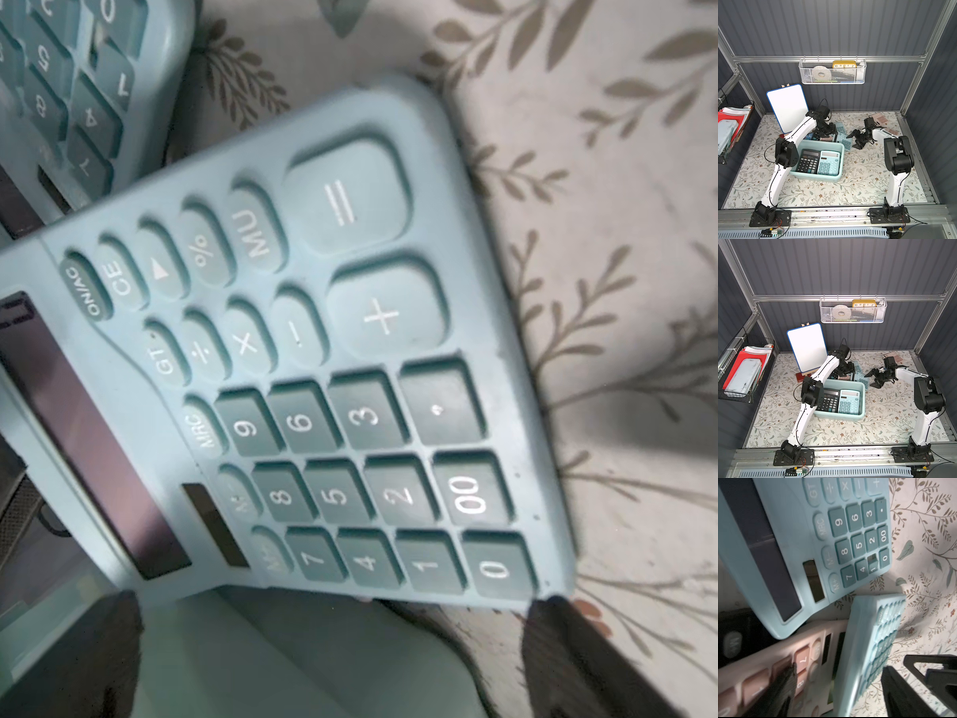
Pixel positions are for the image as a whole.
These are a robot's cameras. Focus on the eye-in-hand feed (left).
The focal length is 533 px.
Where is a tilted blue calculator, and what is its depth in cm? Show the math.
Position in the image: (259, 388)
Edges: (174, 166), (319, 591)
Size in the image = sqrt((319 - 174)**2 + (591 - 166)**2) = 449 px
Actual size ~ 11.6 cm
Distance = focal length * actual size / size in the image = 533 * 11.6 / 449 = 13.8 cm
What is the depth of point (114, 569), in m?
0.169
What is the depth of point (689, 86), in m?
0.066
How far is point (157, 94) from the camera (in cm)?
13.0
